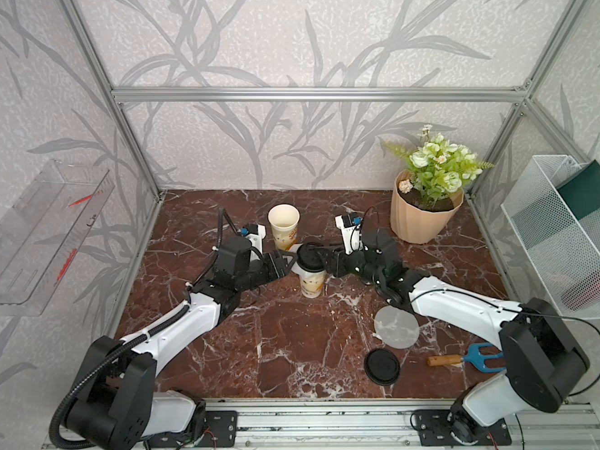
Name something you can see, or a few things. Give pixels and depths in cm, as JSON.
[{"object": "dark green card", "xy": [587, 191], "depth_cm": 72.9}, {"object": "white wire mesh basket", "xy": [583, 251], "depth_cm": 65.0}, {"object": "dark red item in basket", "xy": [576, 296], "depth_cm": 67.1}, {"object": "pink ribbed flower pot", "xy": [414, 219], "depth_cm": 97.2}, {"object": "green white artificial flowers", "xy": [440, 167], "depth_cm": 85.7}]
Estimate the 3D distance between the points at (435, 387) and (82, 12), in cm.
125.3
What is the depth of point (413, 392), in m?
0.801
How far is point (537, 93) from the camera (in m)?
0.938
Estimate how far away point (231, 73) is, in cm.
93.4
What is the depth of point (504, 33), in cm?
86.0
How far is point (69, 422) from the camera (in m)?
0.428
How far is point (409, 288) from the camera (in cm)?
62.6
